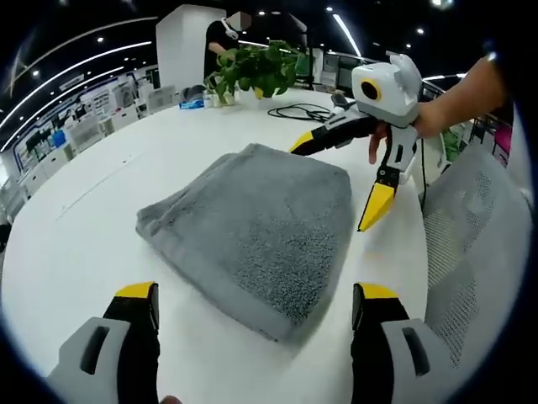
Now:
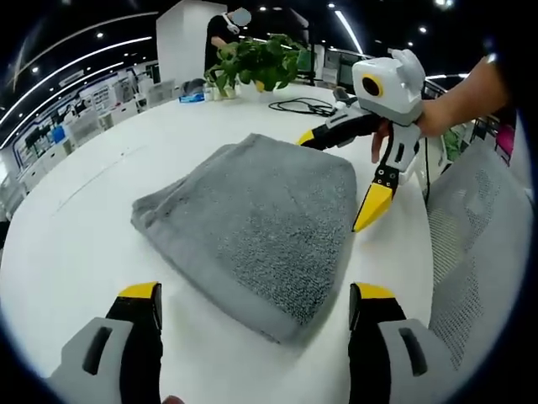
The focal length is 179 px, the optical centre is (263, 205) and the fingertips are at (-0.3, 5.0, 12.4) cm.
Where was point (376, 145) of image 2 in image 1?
[373, 146]
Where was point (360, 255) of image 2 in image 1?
[354, 259]
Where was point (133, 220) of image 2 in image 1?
[138, 228]
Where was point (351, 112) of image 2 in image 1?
[349, 115]
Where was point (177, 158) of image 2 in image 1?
[178, 167]
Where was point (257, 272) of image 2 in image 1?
[256, 276]
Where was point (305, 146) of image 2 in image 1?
[302, 154]
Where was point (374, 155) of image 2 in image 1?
[371, 156]
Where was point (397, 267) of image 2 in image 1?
[392, 269]
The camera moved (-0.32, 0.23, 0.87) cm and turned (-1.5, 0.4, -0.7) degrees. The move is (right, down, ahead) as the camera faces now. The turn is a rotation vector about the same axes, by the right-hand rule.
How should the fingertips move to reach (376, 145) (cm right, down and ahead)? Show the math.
Match in image 1: (373, 146)
Lens distortion: too large to triangulate
Estimated depth ≈ 20.2 cm
Right of the camera ≈ 15.7 cm
Down from the camera ≈ -8.4 cm
From the fingertips = (right, down, depth) − fingertips = (15.7, -8.4, 20.2) − (-0.3, 5.0, 12.4) = (16.0, -13.4, 7.8) cm
Between the fingers? no
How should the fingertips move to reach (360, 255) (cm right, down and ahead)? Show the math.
Match in image 1: (354, 259)
Lens distortion: too large to triangulate
Estimated depth ≈ 14.9 cm
Right of the camera ≈ 9.3 cm
Down from the camera ≈ 4.8 cm
From the fingertips = (right, down, depth) − fingertips = (9.3, 4.8, 14.9) − (-0.3, 5.0, 12.4) = (9.6, -0.2, 2.5) cm
Between the fingers? no
